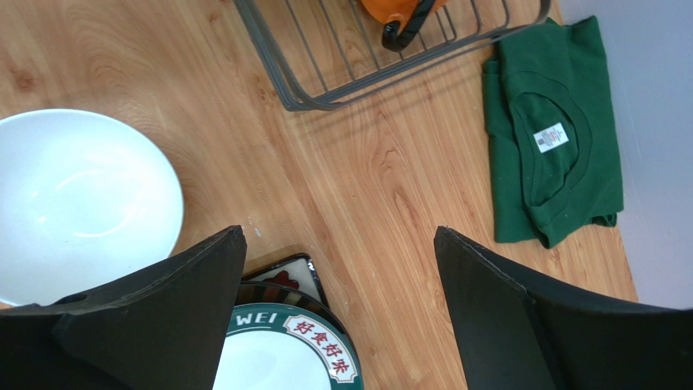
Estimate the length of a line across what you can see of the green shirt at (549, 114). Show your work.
Real size: about 27.0 cm
Opposite edges: (542, 24), (561, 240)
Apparent size = sqrt((561 - 542)^2 + (240 - 24)^2) = 217 px
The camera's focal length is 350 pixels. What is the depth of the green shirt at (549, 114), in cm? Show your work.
Depth = focal length * real size / apparent size = 350 * 27.0 / 217 = 43.5 cm
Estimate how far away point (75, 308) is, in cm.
6.4
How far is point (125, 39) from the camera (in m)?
0.267
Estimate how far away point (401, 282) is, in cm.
37.7
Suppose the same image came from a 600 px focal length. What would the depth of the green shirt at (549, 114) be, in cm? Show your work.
Depth = focal length * real size / apparent size = 600 * 27.0 / 217 = 74.7 cm
